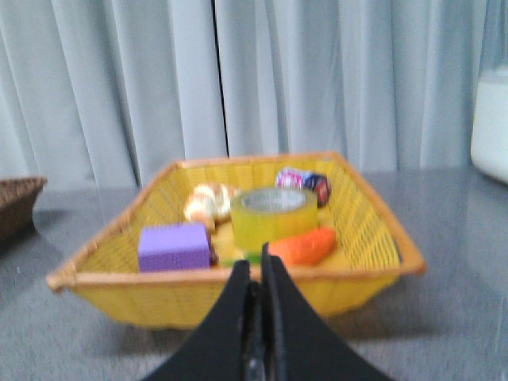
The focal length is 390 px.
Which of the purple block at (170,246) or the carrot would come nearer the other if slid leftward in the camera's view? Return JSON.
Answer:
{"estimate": "the carrot"}
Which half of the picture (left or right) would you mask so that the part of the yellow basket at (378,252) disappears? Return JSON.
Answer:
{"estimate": "right"}
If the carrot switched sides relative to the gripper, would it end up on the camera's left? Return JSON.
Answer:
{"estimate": "yes"}
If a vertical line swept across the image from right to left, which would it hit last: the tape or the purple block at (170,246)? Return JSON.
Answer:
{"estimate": "the purple block"}
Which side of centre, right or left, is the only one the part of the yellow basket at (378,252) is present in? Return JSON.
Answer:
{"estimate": "right"}
